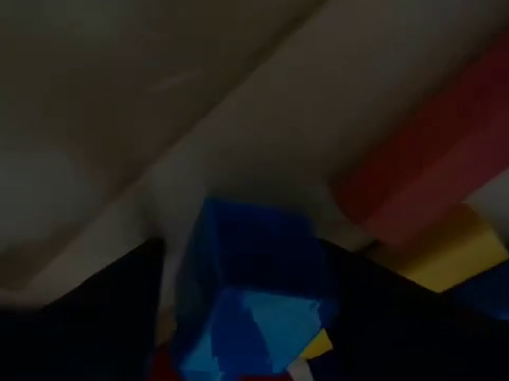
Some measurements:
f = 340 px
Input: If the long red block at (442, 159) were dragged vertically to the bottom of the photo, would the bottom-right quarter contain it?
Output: Yes
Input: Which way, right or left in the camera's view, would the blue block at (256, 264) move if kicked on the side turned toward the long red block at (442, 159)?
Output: Left
